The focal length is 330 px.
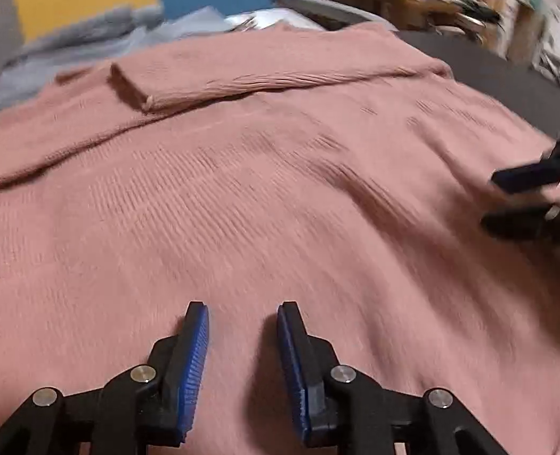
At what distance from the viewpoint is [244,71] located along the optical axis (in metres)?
0.244

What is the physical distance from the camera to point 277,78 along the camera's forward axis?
0.244 metres

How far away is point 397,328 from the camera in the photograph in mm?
114

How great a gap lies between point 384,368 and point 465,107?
283 millimetres

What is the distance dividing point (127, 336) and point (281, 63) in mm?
251

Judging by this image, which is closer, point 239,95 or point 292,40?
point 239,95

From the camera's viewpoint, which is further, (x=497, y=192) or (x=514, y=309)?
(x=497, y=192)

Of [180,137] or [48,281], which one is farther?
[180,137]

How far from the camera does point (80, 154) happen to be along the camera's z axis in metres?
0.182

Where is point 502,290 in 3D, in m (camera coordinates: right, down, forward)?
(0.112, 0.031, 0.134)

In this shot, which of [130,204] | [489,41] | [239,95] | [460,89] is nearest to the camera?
[130,204]

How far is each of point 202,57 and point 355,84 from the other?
0.139 m

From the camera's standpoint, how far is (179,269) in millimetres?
126

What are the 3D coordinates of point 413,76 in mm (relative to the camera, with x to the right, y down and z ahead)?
(152, -164, 313)

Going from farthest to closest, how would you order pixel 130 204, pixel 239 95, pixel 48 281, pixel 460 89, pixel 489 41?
pixel 489 41, pixel 460 89, pixel 239 95, pixel 130 204, pixel 48 281

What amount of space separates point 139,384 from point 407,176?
180mm

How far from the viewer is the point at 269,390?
99mm

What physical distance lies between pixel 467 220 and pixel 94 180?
214mm

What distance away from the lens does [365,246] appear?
0.142m

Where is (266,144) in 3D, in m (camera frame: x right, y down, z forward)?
(-0.008, -0.051, 0.198)

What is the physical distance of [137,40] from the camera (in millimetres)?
638

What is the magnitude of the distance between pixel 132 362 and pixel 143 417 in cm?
3.9

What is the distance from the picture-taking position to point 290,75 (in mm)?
249
